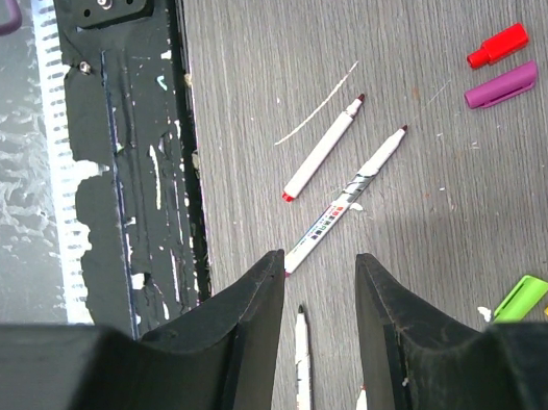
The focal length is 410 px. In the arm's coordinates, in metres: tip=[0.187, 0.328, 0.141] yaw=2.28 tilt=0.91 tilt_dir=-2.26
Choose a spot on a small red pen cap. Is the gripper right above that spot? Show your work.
Small red pen cap: pixel (514, 37)
Spot straight below the gripper: (364, 241)
Offset right in the picture ≈ 0.092 m
Offset up in the picture ≈ 0.121 m
Picture right, in the arm's axes = (cos(yaw), sin(yaw)) = (cos(2.28), sin(2.28)) = (-0.651, 0.759)
Picture up, in the arm's axes = (-sin(yaw), cos(yaw)) = (-0.759, -0.651)
Move = offset right × picture right + offset up × picture up = 0.092 × (-0.651, 0.759) + 0.121 × (-0.759, -0.651) = (-0.152, -0.009) m
Target = tip + move = (0.187, 0.328) + (-0.152, -0.009) = (0.035, 0.319) m
Distance to move = √((-0.152)² + (-0.009)²) = 0.152 m
Lined up (within 0.02 m)? 0.152 ≥ 0.02, so no
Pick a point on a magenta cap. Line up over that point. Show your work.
Magenta cap: pixel (516, 81)
Spot straight below the gripper: (364, 241)
Offset right in the picture ≈ 0.093 m
Offset up in the picture ≈ 0.096 m
Picture right, in the arm's axes = (cos(yaw), sin(yaw)) = (cos(2.28), sin(2.28)) = (-0.651, 0.759)
Picture up, in the arm's axes = (-sin(yaw), cos(yaw)) = (-0.759, -0.651)
Move = offset right × picture right + offset up × picture up = 0.093 × (-0.651, 0.759) + 0.096 × (-0.759, -0.651) = (-0.133, 0.008) m
Target = tip + move = (0.187, 0.328) + (-0.133, 0.008) = (0.054, 0.336) m
Distance to move = √((-0.133)² + 0.008²) = 0.133 m
Lined up already (within 0.02 m)? 0.133 ≥ 0.02, so no
